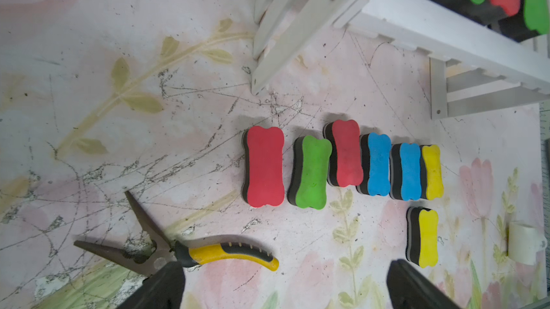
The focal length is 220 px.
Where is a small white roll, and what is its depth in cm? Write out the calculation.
Position in the image: (524, 243)
Edge pixels: (520, 262), (530, 225)
Span in the image = √((530 - 520)² + (262 - 225)²) = 38 px
True span ≈ 6.5 cm
Depth = focal length · true span / span in the image = 220 · 6.5 / 38 = 37.6 cm
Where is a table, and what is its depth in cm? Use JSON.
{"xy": [351, 239], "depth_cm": 26.8}
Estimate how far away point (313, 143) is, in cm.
23.0
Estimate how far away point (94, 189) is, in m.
0.17
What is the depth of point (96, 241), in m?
0.17
